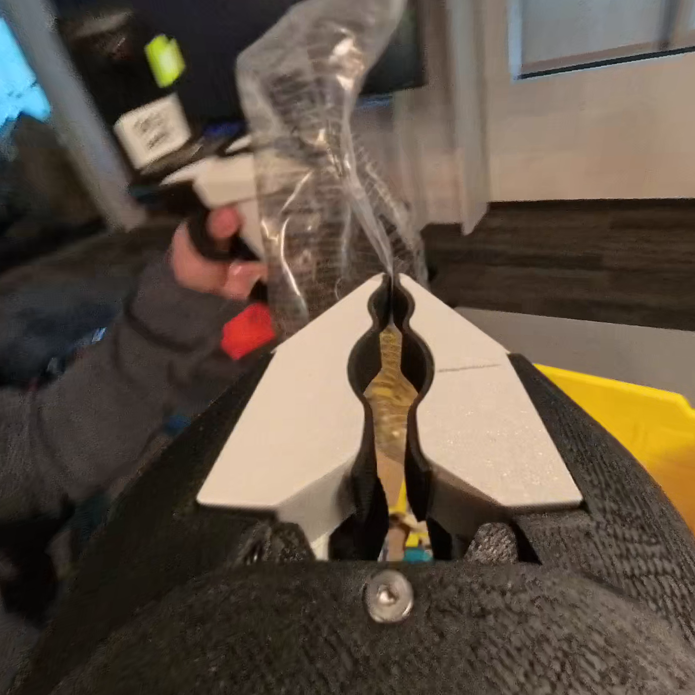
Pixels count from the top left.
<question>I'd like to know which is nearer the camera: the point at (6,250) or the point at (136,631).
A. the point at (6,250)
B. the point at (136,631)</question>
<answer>B</answer>
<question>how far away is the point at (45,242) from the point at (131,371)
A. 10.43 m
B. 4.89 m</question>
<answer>B</answer>
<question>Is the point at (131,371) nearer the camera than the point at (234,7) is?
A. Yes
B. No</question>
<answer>A</answer>
